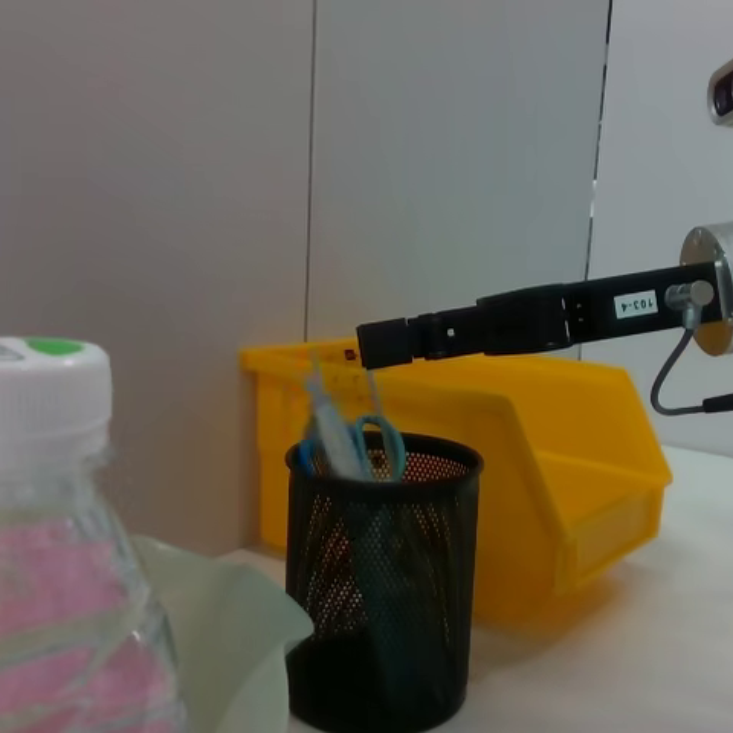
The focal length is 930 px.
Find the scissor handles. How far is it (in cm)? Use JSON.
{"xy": [353, 443], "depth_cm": 39.8}
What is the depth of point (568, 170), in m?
0.851
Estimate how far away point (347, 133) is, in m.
0.590
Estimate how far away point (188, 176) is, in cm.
48.9
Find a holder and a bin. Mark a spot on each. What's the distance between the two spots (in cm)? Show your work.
Holder: at (382, 588), depth ≈ 36.1 cm
Bin: at (555, 458), depth ≈ 57.6 cm
Difference across the image ≈ 9.2 cm
Depth difference = 57.6 - 36.1 = 21.5 cm
Distance = sqrt(difference across the image^2 + depth difference^2) = sqrt(9.2^2 + 21.5^2) = 23.4 cm
